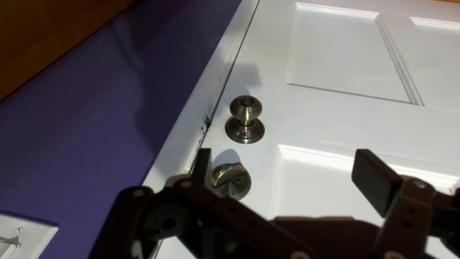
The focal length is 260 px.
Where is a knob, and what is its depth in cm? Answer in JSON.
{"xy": [245, 128], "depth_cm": 43.8}
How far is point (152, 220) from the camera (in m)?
0.106
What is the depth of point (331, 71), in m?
0.605
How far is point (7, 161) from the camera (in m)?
0.390
